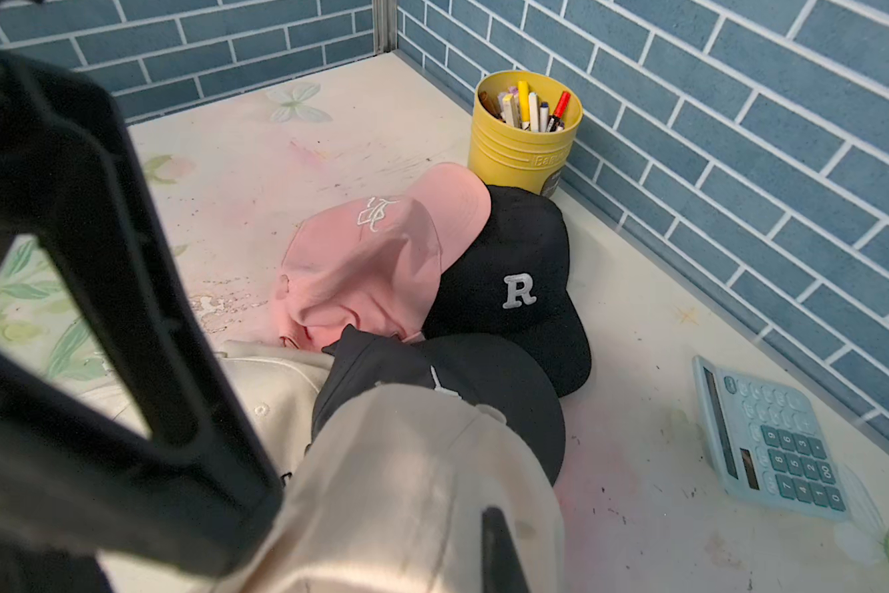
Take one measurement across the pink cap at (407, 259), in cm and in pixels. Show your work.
Physical span ≈ 21.5 cm
Edges: (273, 314), (481, 229)
Span in the image = √((481 − 273)² + (314 − 229)²) = 225 px
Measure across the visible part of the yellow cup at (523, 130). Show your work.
Physical span ≈ 10.5 cm
Edges: (473, 120), (572, 141)
Span in the image = √((572 − 473)² + (141 − 120)²) = 101 px
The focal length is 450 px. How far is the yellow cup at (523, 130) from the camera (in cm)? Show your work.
Distance = focal length × physical span ÷ span in the image = 450 × 10.5 ÷ 101 = 46.8 cm
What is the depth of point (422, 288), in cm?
40.4
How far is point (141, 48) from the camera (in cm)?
63.6
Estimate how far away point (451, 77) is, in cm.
78.7
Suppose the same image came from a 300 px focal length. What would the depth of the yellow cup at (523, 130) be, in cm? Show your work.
Distance = focal length × physical span ÷ span in the image = 300 × 10.5 ÷ 101 = 31.2 cm
